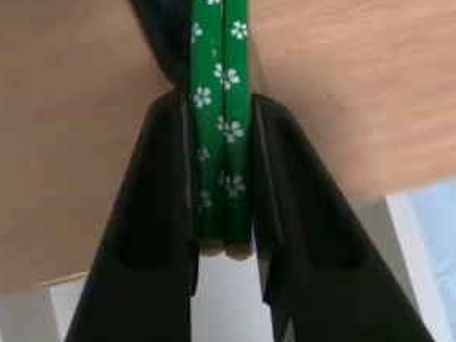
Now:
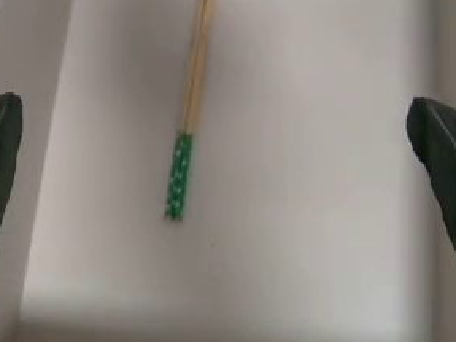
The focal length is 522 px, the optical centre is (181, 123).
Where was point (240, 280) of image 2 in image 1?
out of view
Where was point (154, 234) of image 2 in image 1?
out of view
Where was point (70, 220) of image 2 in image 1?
out of view
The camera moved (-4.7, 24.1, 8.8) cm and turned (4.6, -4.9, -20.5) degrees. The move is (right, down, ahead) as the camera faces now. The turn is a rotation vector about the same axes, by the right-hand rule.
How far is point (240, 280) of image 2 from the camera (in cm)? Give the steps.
Same point in image 1: out of view, so can't triangulate
Depth by eye ≈ 41.0 cm
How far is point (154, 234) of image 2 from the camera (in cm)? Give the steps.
Same point in image 1: out of view, so can't triangulate
Depth by eye ≈ 42.1 cm
